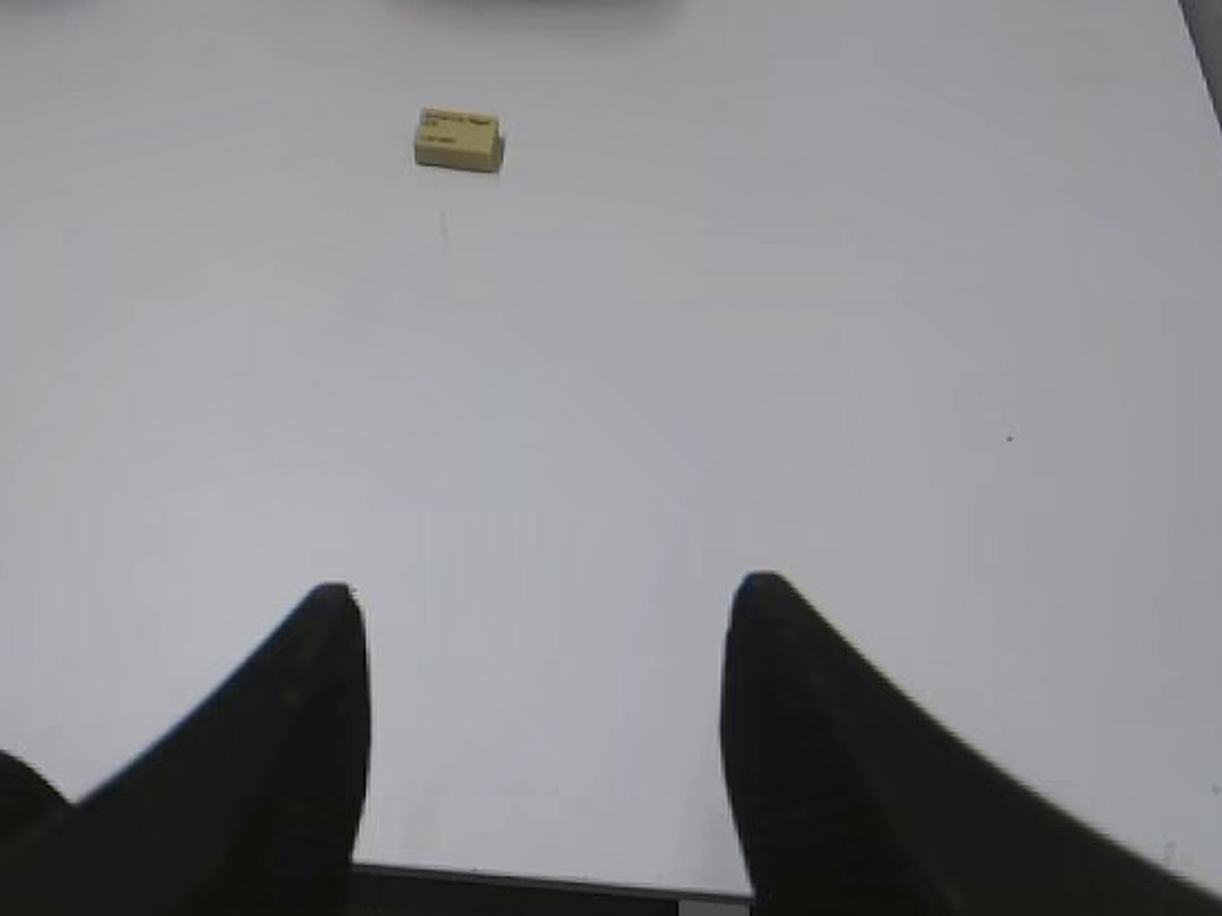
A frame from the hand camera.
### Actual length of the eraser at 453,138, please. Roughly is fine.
0.03 m

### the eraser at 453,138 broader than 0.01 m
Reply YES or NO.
YES

